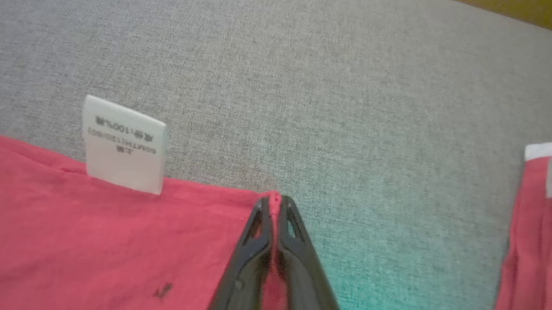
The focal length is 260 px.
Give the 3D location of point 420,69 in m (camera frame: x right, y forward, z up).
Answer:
(0.089, 0.164, 0.053)

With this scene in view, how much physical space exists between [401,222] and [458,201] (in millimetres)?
32

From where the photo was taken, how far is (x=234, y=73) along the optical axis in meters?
0.14

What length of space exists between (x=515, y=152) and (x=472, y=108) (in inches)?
1.25

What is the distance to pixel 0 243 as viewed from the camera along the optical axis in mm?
83

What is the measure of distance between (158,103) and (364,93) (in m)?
0.11

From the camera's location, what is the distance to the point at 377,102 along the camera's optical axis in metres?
0.15

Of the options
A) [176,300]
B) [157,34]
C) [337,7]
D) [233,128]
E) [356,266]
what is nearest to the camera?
[176,300]

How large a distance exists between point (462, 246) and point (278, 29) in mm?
151

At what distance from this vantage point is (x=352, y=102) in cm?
14.4

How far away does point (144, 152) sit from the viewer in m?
0.09

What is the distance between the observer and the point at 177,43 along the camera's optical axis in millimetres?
150

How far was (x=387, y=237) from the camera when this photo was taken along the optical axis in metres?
0.11

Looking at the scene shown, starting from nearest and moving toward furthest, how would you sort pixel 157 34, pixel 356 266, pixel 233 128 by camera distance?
pixel 356 266, pixel 233 128, pixel 157 34

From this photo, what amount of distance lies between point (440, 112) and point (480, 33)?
101mm

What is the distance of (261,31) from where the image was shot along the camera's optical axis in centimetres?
16.4

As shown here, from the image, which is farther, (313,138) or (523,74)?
(523,74)

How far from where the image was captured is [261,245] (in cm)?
7.5

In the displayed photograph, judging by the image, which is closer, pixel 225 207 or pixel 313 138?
pixel 225 207

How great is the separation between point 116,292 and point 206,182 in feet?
0.16

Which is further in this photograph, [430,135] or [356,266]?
[430,135]

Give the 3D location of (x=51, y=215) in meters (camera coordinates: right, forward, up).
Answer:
(-0.080, 0.090, -0.022)

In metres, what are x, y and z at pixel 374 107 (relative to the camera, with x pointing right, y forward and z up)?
(0.053, 0.144, 0.025)
